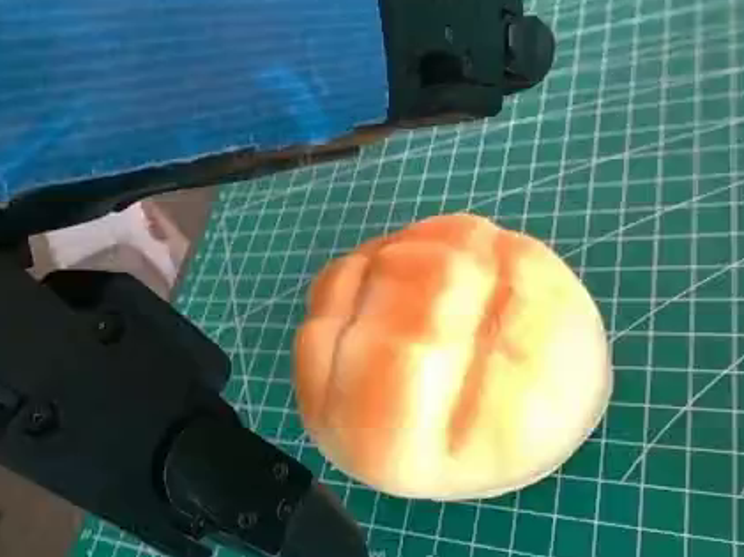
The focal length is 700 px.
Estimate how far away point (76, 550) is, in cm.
22.6
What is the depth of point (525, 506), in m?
0.170
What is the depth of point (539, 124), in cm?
23.2
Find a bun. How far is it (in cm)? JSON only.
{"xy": [449, 354], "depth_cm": 15.1}
